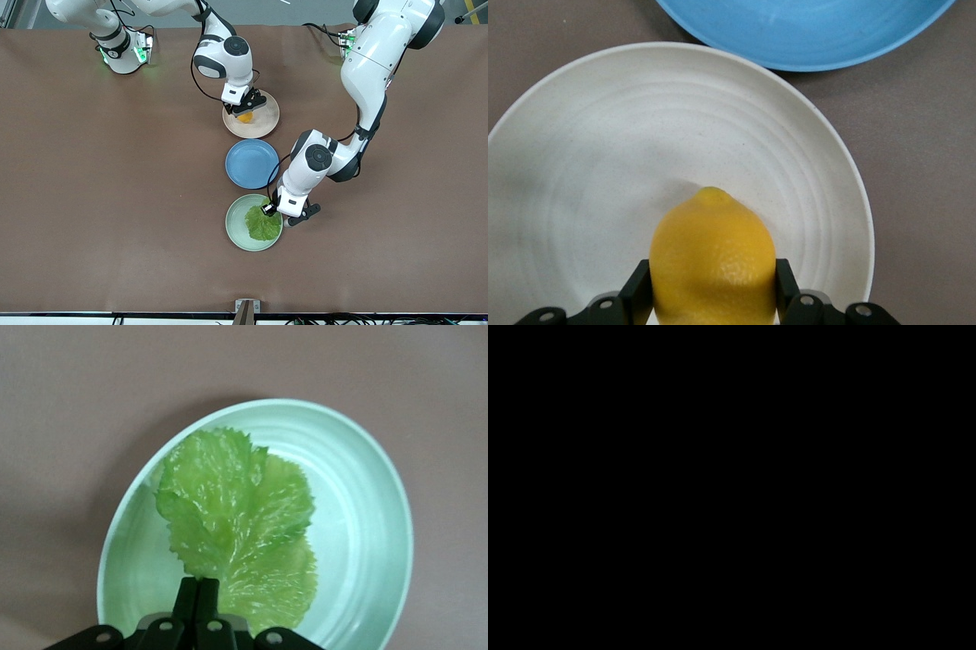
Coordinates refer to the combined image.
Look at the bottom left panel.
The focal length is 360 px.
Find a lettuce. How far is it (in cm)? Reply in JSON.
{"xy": [237, 529], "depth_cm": 16.0}
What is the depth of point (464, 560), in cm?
29.6
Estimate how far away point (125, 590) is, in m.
0.188
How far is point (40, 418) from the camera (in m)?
0.179
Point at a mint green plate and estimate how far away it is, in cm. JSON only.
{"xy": [367, 520], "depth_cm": 23.8}
